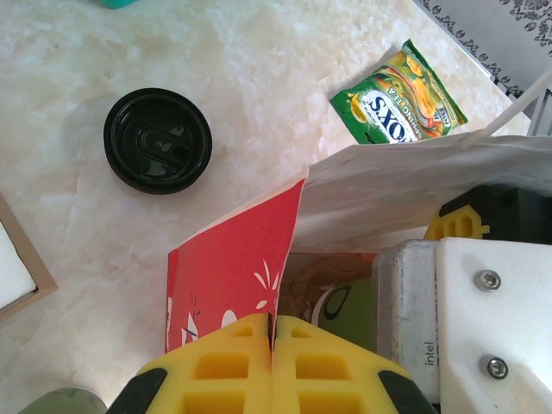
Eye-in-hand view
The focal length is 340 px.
Seen from the wrist camera, if the gripper carried a box over to the black lid, which way would the gripper move, left or right? Answer: Left
Which side of the image, left or right, is farther from the black lid? Answer: Right
Compared with panning left, does panning the camera right carry more or less chance of the snack packet seen at column 401, row 103 blocking the middle of the view? Answer: More
